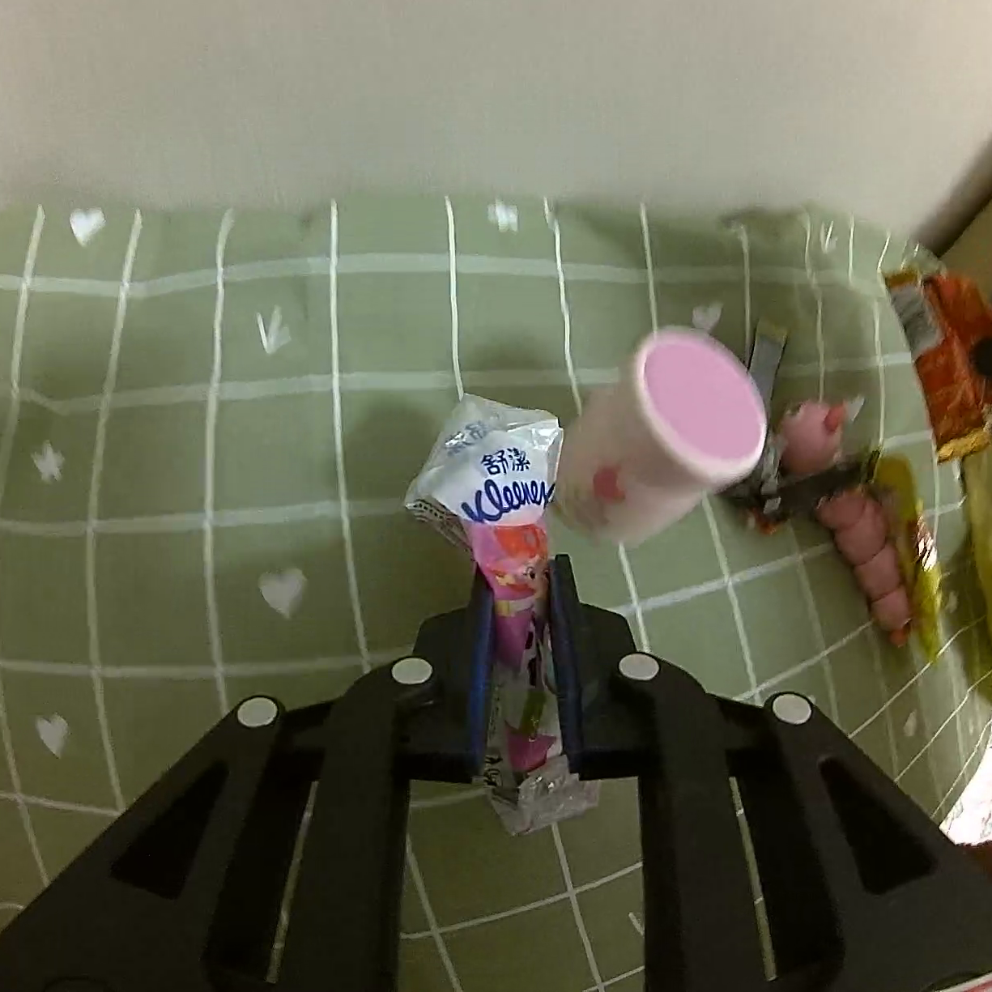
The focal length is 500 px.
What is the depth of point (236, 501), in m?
0.157
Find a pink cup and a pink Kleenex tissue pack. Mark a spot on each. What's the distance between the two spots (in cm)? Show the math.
Pink cup: pixel (665, 446), depth ≈ 14.2 cm
Pink Kleenex tissue pack: pixel (503, 499), depth ≈ 12.7 cm
Gap across the image ≈ 4.9 cm
Depth gap = 14.2 - 12.7 = 1.5 cm
Straight-line distance = √(gap across the image² + depth gap²) = √(4.9² + 1.5²) = 5.1 cm
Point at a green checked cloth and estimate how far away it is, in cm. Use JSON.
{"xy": [159, 442], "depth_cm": 15.3}
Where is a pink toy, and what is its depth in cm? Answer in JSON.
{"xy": [859, 539], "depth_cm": 22.1}
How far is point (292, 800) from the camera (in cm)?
6.1
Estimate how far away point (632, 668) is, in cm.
8.0
